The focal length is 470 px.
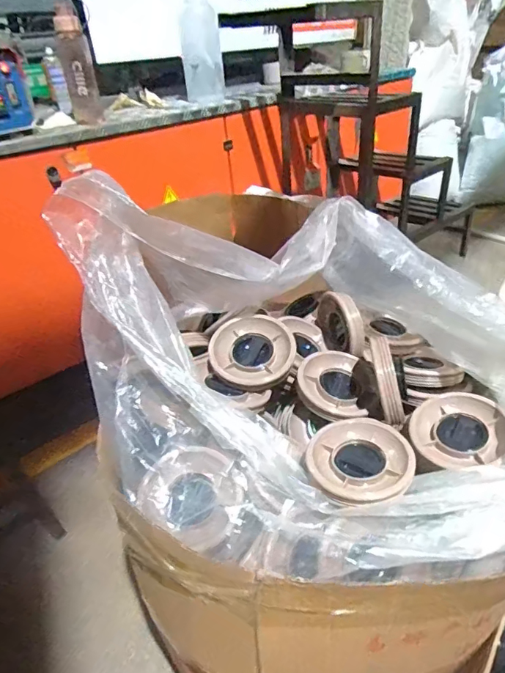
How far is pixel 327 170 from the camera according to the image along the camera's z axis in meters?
2.055

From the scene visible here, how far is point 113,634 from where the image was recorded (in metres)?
0.978

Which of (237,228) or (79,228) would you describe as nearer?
(79,228)

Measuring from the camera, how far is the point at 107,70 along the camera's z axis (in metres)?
1.606

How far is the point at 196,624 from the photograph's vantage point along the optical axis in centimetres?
58.7

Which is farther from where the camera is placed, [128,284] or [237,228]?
[237,228]

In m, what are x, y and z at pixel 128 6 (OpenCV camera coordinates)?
(-0.381, -1.021, 1.579)

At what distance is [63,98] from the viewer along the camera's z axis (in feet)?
4.835

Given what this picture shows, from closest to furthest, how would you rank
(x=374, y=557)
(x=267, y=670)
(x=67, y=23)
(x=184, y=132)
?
(x=374, y=557), (x=267, y=670), (x=67, y=23), (x=184, y=132)

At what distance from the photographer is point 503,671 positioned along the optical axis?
652 mm

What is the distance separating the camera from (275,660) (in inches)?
19.27

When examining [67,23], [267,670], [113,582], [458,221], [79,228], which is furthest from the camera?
[458,221]

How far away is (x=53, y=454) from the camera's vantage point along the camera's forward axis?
4.755 ft

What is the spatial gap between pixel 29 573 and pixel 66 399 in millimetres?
685

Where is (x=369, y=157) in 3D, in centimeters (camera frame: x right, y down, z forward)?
(37.9, -57.2, 155.7)

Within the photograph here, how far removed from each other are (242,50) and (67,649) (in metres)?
2.003

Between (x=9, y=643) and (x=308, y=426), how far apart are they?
1.007 metres

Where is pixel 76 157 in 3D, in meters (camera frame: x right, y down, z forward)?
(-0.488, -0.495, 1.390)

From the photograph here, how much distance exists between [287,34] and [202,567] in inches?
65.89

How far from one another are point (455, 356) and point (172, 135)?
1.237 meters

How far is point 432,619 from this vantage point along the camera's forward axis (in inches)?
17.82

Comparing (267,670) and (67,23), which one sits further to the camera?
(67,23)

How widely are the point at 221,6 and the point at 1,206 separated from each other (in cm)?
110.2
